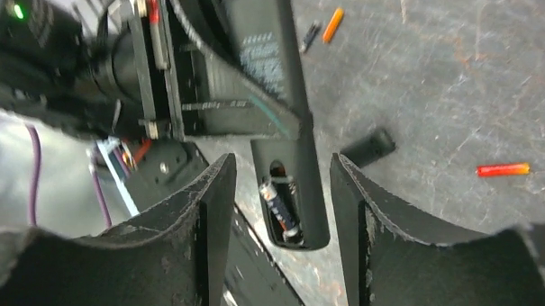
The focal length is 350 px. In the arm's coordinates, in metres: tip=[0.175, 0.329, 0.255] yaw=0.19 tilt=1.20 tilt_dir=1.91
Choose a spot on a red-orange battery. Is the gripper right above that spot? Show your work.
Red-orange battery: pixel (519, 168)
Spot straight below the gripper: (365, 197)
Offset right in the picture ≈ 0.143 m
Offset up in the picture ≈ 0.019 m
Picture right, in the arm's axes = (cos(yaw), sin(yaw)) = (cos(0.19), sin(0.19)) = (0.982, 0.189)
Picture up, in the arm's axes = (-sin(yaw), cos(yaw)) = (-0.189, 0.982)
Move = offset right × picture right + offset up × picture up = 0.143 × (0.982, 0.189) + 0.019 × (-0.189, 0.982) = (0.137, 0.046) m
New position = tip + move = (0.175, 0.329) + (0.137, 0.046) = (0.312, 0.375) m
Distance to move = √(0.137² + 0.046²) = 0.145 m
Lined up (within 0.02 m)? 0.145 ≥ 0.02, so no
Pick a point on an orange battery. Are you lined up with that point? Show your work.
Orange battery: pixel (335, 22)
Spot straight below the gripper: (365, 197)
Offset right in the picture ≈ -0.019 m
Offset up in the picture ≈ 0.208 m
Picture right, in the arm's axes = (cos(yaw), sin(yaw)) = (cos(0.19), sin(0.19)) = (0.982, 0.189)
Picture up, in the arm's axes = (-sin(yaw), cos(yaw)) = (-0.189, 0.982)
Move = offset right × picture right + offset up × picture up = -0.019 × (0.982, 0.189) + 0.208 × (-0.189, 0.982) = (-0.058, 0.201) m
New position = tip + move = (0.175, 0.329) + (-0.058, 0.201) = (0.117, 0.530) m
Distance to move = √((-0.058)² + 0.201²) = 0.209 m
Lined up (within 0.02 m)? 0.209 ≥ 0.02, so no
